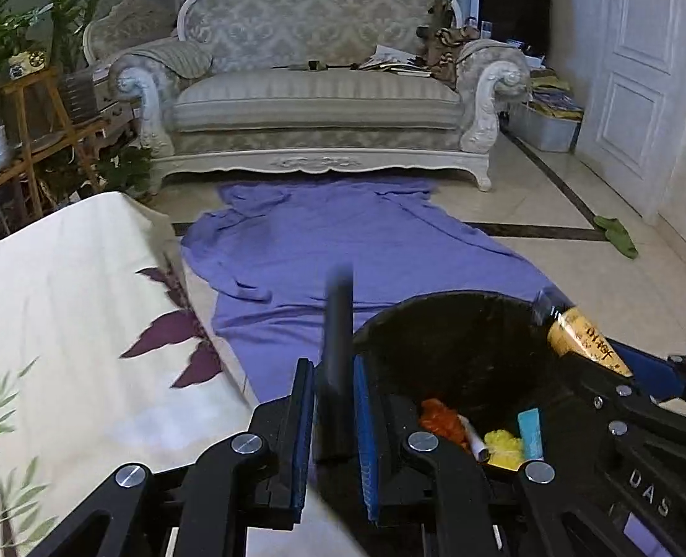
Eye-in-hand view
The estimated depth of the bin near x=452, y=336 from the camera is 36.1 cm.
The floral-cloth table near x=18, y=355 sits 18.7 cm from the camera.
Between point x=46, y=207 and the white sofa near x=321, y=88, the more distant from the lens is the white sofa near x=321, y=88.
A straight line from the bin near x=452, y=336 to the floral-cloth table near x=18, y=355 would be 37.5 cm long.
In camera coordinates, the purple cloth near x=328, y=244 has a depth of 132.9 cm.
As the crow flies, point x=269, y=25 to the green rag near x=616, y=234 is 207.8 cm.
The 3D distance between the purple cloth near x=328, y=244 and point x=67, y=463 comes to 121.1 cm.
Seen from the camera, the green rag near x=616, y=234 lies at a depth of 143.5 cm.
